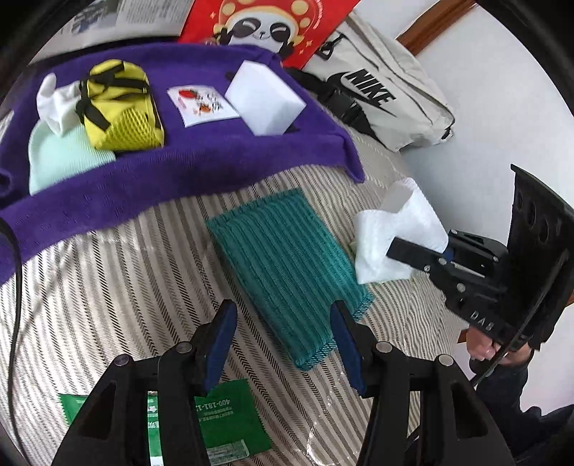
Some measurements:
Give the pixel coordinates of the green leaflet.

<230, 427>

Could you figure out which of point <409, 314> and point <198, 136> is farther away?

point <409, 314>

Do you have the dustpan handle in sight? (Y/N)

N

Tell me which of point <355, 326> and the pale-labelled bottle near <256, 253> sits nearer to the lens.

not in view

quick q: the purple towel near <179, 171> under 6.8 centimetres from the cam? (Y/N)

N

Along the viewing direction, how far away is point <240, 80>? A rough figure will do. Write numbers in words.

eighteen centimetres

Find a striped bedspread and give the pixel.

<108, 287>

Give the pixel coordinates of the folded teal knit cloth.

<287, 265>

